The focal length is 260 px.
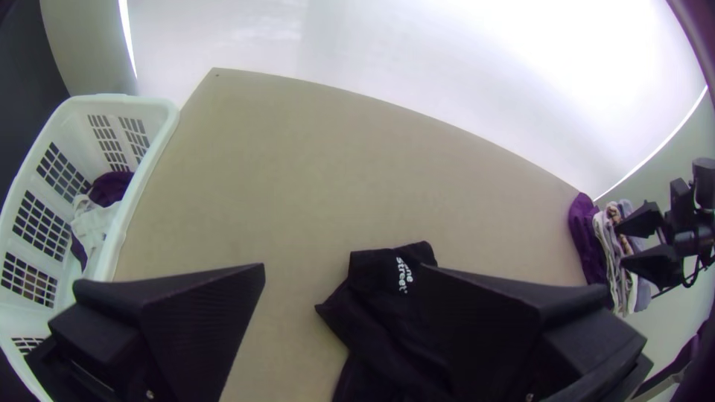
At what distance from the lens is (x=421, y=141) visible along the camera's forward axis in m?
0.43

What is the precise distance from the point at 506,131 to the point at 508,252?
39.8 centimetres

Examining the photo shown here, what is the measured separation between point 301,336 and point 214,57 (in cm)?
61.8

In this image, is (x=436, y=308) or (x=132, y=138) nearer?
(x=436, y=308)

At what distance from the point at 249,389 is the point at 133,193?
0.28 metres

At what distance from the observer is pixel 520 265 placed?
0.36m

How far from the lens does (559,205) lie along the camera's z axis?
19.11 inches

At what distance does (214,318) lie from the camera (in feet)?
0.22

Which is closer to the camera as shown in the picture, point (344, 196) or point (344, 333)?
point (344, 333)

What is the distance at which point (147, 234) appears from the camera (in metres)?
0.25

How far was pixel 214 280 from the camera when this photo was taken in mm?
68

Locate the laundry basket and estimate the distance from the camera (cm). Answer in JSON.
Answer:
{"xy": [161, 112], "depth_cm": 33.4}

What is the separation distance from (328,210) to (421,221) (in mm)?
134

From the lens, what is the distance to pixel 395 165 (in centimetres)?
38.7

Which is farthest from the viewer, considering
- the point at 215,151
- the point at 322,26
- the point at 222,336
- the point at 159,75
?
the point at 159,75

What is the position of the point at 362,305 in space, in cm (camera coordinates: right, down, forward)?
(2.4, 10.7, 26.1)

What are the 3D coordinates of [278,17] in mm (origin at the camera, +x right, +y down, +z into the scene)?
(-126, -388, 414)

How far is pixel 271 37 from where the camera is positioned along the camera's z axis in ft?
1.50
